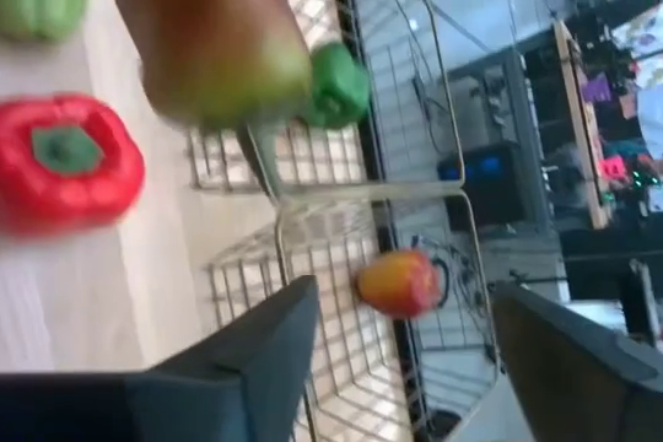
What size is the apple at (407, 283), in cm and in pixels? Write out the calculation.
Real size ≈ 8.8 cm
Edge pixels: (358, 295), (436, 276)
Size in pixels = √((436 − 358)² + (295 − 276)²) = 80 px
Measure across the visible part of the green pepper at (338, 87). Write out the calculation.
Real size ≈ 8.3 cm
Edge pixels: (332, 128), (345, 47)
Size in pixels = √((345 − 332)² + (128 − 47)²) = 82 px
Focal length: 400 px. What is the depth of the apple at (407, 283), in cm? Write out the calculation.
Distance = focal length × real size ÷ size in pixels = 400 × 8.8 ÷ 80 = 44.0 cm
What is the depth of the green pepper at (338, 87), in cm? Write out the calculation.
Distance = focal length × real size ÷ size in pixels = 400 × 8.3 ÷ 82 = 40.5 cm
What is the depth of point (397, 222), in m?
0.52
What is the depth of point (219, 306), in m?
0.32
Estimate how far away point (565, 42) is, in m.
2.30
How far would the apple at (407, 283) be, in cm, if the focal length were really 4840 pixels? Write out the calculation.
Distance = focal length × real size ÷ size in pixels = 4840 × 8.8 ÷ 80 = 532.4 cm
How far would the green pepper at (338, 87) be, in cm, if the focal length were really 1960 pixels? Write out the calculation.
Distance = focal length × real size ÷ size in pixels = 1960 × 8.3 ÷ 82 = 198.4 cm
